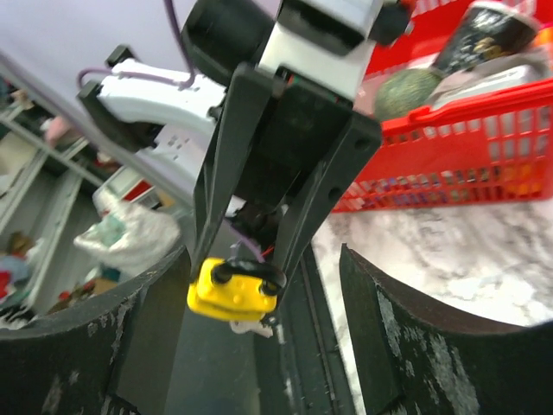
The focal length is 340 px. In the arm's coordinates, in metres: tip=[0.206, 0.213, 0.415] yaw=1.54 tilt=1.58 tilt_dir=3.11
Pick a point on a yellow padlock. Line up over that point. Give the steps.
Yellow padlock: at (237, 298)
Going straight down, the gripper lands at: (449, 405)
Gap right in the picture ≈ -0.037 m
Gap up in the picture ≈ 0.001 m
Picture right, in the arm's axes = (cos(yaw), sin(yaw)) = (cos(1.54), sin(1.54)) = (0.031, 1.000)
Picture up, in the arm's axes = (-sin(yaw), cos(yaw)) = (-1.000, 0.031)
Move = gap right × picture right + gap up × picture up = -0.037 × (0.031, 1.000) + 0.001 × (-1.000, 0.031) = (-0.002, -0.037) m
New position = tip + move = (0.206, 0.213) + (-0.002, -0.037) = (0.204, 0.176) m
Length of the move = √((-0.002)² + (-0.037)²) = 0.037 m
Lined up before moving (within 0.02 m)? 0.037 ≥ 0.02, so no
